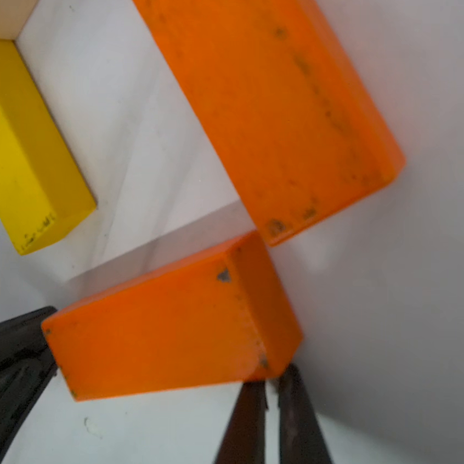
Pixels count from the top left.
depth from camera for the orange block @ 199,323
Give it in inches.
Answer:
Approximately 3.4in
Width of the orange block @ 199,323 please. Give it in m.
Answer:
Approximately 0.029m
